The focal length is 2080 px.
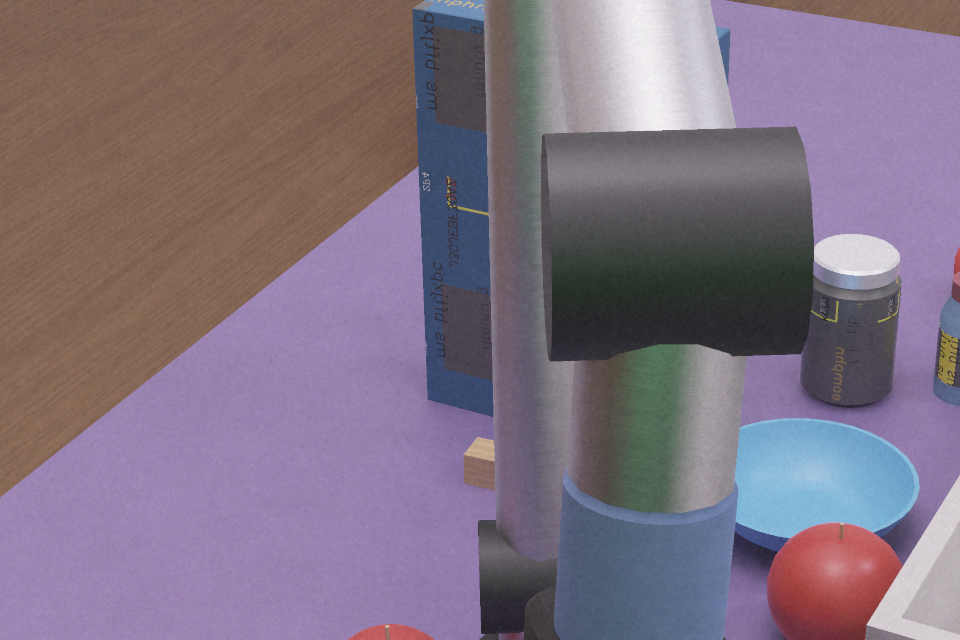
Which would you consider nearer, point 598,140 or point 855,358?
point 598,140

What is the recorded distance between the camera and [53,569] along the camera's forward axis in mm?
1326

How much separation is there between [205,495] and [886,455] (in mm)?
453

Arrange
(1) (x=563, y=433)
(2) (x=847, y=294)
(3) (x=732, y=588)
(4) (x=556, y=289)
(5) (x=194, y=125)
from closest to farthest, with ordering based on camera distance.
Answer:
(4) (x=556, y=289) → (1) (x=563, y=433) → (3) (x=732, y=588) → (2) (x=847, y=294) → (5) (x=194, y=125)

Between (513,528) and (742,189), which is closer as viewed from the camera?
(742,189)

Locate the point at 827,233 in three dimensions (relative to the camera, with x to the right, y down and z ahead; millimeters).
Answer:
(287, -71, 1715)

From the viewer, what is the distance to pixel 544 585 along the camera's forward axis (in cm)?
112.5

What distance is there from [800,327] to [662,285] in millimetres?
40

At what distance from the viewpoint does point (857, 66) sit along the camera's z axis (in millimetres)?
2026

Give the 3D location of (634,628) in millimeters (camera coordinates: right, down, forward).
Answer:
(43, 87, 584)

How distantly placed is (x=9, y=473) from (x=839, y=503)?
4.734ft

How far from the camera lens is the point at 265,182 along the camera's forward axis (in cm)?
326.9

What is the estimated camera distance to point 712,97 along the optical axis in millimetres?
579

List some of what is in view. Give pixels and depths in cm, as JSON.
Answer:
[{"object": "cube", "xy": [480, 464], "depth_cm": 138.9}, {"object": "bowl", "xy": [818, 479], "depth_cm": 138.5}]

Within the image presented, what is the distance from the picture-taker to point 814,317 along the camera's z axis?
145.3cm

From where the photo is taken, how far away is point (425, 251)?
4.715 ft

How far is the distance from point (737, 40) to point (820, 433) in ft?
2.579

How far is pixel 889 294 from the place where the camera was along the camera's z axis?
1.433 metres
